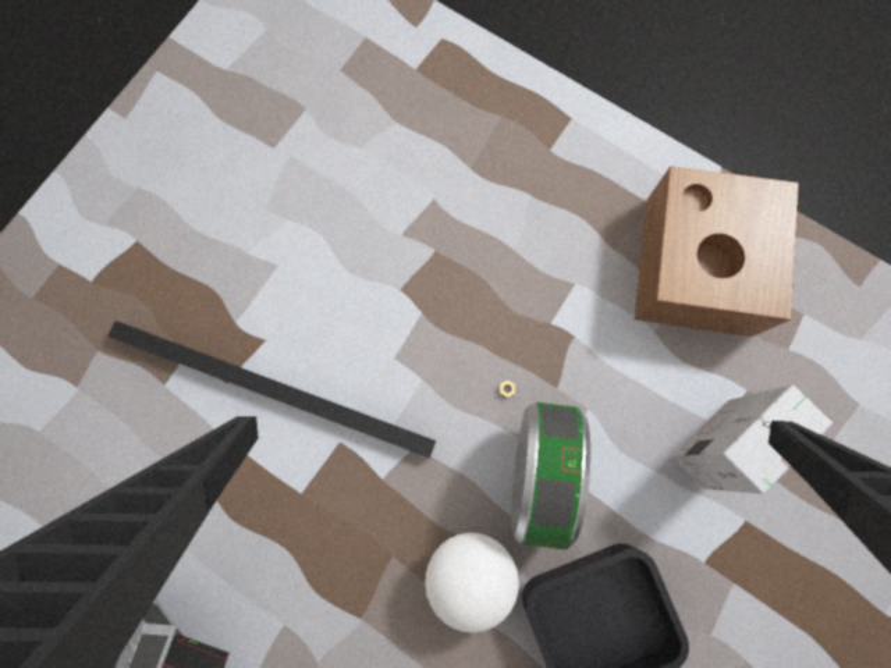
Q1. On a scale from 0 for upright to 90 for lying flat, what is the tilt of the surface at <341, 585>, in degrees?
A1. 90

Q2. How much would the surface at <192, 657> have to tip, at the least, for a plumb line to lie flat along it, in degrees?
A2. 0

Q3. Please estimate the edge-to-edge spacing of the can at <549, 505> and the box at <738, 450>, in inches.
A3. 2.7

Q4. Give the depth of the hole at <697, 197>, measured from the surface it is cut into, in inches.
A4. 0.3

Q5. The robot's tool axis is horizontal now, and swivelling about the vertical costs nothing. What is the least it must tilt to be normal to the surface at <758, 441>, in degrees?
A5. 90

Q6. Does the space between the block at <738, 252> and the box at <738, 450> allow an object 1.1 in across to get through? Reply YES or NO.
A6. YES

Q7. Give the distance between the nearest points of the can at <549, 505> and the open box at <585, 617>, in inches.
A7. 0.7

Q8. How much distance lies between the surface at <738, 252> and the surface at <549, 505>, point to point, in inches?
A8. 8.1

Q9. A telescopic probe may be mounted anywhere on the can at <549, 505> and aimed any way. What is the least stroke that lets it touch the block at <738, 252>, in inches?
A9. 3.2

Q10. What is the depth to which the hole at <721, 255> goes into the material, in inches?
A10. 0.9

